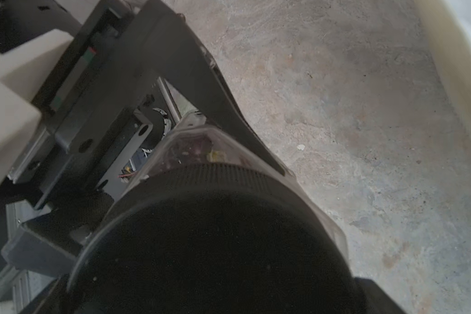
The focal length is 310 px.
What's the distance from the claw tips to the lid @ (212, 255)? Approx. 0.025 meters.
